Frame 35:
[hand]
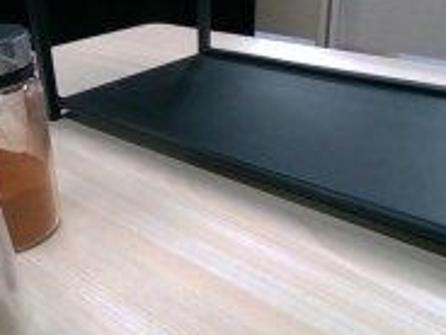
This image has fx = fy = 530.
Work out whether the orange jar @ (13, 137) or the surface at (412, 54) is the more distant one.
The surface at (412, 54)

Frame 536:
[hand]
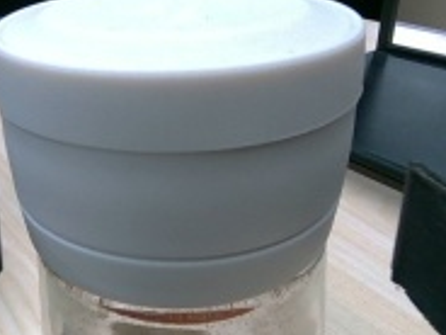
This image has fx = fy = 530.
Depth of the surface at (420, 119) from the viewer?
About 36.3 centimeters

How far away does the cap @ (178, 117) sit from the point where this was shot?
About 6.5 centimeters

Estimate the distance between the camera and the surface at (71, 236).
About 6.1 centimeters

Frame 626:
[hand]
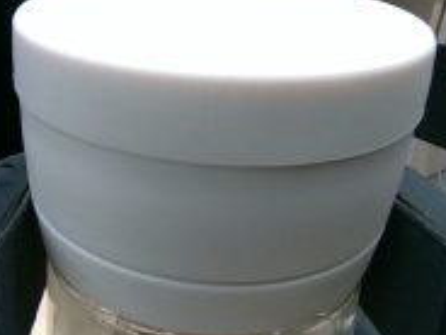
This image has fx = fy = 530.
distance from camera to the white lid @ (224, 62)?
About 5.3 centimeters

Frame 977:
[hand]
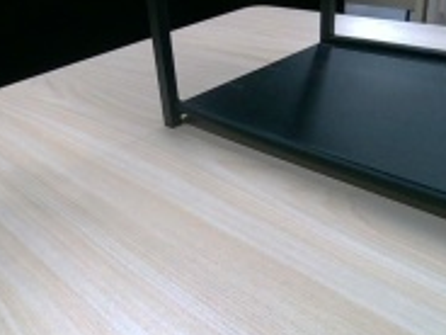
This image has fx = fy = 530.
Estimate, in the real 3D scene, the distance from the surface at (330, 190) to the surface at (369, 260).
About 6.1 centimeters

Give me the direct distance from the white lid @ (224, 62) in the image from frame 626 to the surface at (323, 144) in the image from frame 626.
About 1.4 centimeters

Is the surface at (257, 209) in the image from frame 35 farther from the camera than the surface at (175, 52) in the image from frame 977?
No

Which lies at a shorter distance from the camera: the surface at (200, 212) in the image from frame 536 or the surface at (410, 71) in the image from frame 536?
The surface at (200, 212) in the image from frame 536

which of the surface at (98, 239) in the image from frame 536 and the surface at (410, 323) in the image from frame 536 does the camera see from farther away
The surface at (410, 323) in the image from frame 536

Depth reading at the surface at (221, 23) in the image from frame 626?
About 6.6 centimeters

